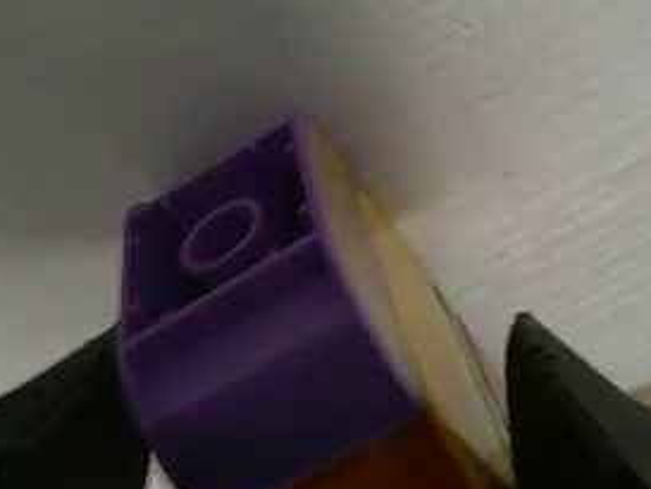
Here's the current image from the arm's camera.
Q1. Distance of point (x=51, y=456) from the lens?
(a) 13.8 cm (b) 9.8 cm (c) 19.4 cm
A1. (b)

Q2. What's the range from the camera to point (x=580, y=17)?
(a) 27.6 cm (b) 15.3 cm (c) 49.5 cm (d) 8.5 cm
A2. (b)

Q3. Depth of point (x=13, y=79) from the viewer?
(a) 20.8 cm (b) 42.5 cm (c) 29.7 cm (d) 14.5 cm
A3. (d)

Q4. Less than 30 cm from the camera: is that where point (x=461, y=454) is?
(a) No (b) Yes
A4. (b)

